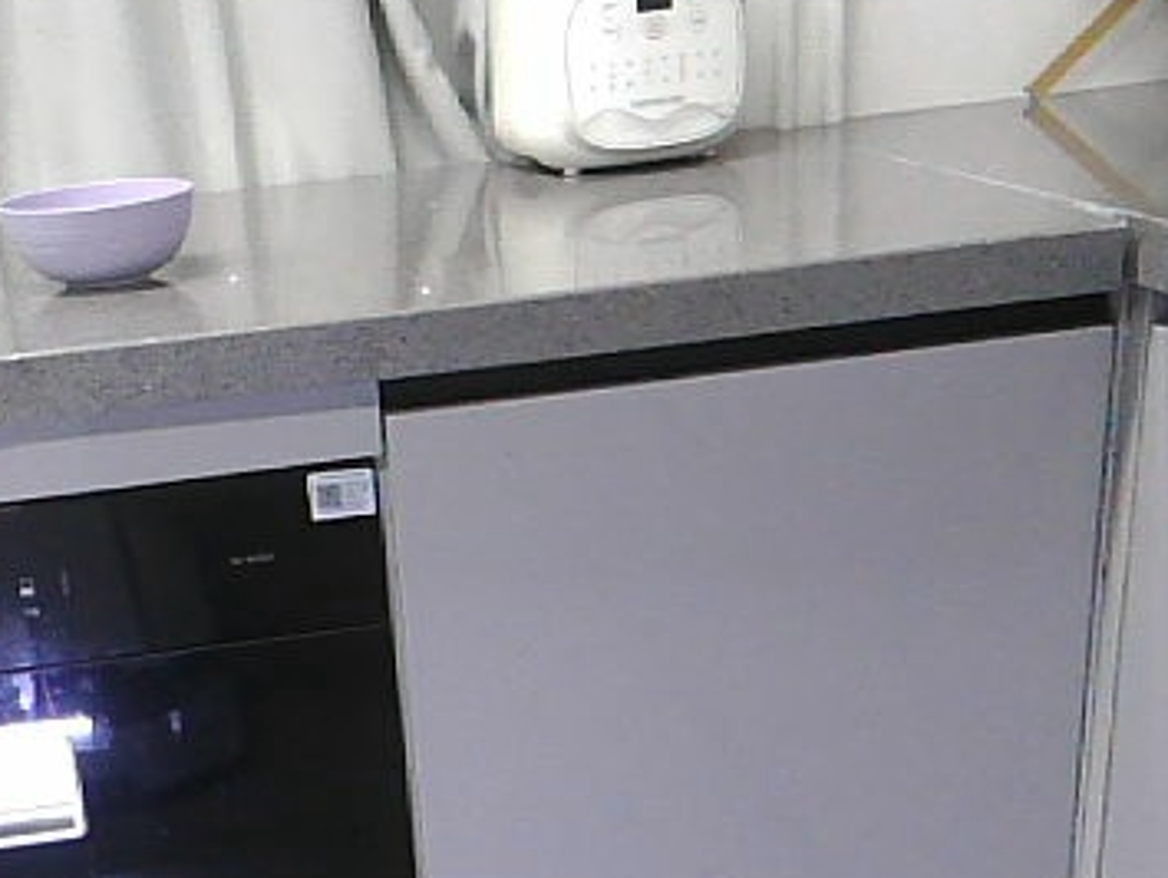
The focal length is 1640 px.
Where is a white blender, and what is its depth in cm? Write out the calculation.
Location: (618, 21)
Edge pixels: (486, 34), (744, 34)
Span in the image = 744 − 486 = 258 px
True span ≈ 22.0 cm
Depth = focal length × true span ÷ span in the image = 1640 × 22.0 ÷ 258 = 139.8 cm
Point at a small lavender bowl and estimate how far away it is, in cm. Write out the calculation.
Location: (90, 236)
Edge pixels: (15, 244), (188, 222)
Span in the image = √((188 − 15)² + (244 − 222)²) = 174 px
True span ≈ 11.4 cm
Depth = focal length × true span ÷ span in the image = 1640 × 11.4 ÷ 174 = 107.4 cm
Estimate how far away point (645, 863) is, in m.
1.135
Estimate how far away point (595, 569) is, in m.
1.043
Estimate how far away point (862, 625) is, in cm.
108.0
